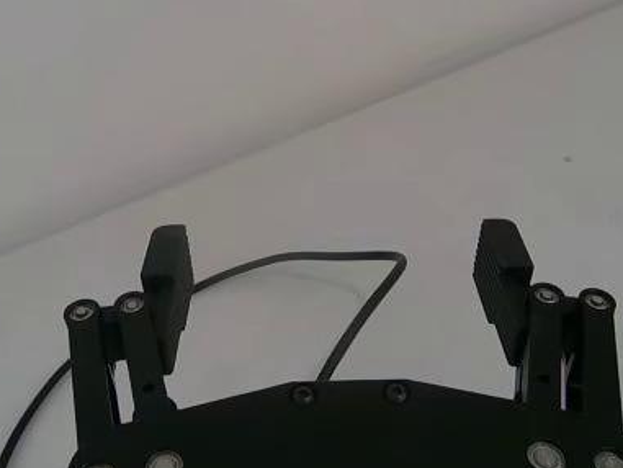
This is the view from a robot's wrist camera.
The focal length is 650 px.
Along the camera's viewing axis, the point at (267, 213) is 19.2 inches out.
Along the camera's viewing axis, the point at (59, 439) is 14.6 inches out.
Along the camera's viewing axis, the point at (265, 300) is 16.8 inches out.
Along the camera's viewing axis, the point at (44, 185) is 18.4 inches out.
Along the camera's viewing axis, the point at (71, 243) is 19.5 inches out.
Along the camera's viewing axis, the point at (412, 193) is 19.0 inches out.
